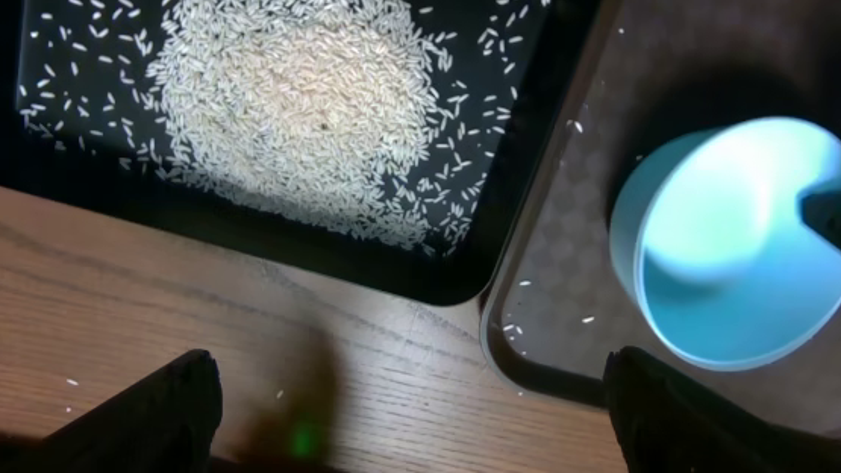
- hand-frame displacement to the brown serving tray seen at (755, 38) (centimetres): 17.7 to the right, 3.7 up, 19.0 forward
